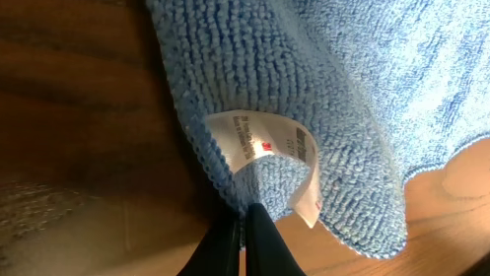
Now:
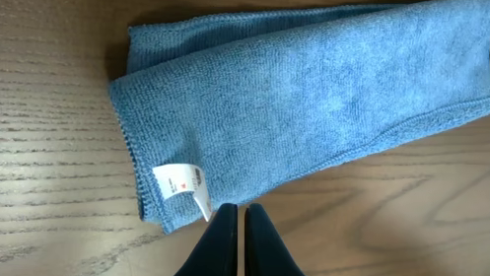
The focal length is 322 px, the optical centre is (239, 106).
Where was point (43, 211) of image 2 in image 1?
out of view
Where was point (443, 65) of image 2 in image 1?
out of view
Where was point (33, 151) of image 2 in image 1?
out of view
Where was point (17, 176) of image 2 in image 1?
out of view
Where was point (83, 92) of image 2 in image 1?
out of view
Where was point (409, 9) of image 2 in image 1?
out of view
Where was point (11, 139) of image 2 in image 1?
out of view
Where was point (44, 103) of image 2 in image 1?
out of view
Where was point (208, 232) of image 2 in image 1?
on the gripper
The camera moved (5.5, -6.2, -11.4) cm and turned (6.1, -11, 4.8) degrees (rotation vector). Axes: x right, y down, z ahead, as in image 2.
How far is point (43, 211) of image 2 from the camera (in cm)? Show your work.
Same point in image 1: out of view, so can't triangulate
Depth by eye ≈ 16.1 cm
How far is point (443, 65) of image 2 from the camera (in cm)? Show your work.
Same point in image 1: out of view, so can't triangulate
Depth by eye ≈ 23.1 cm
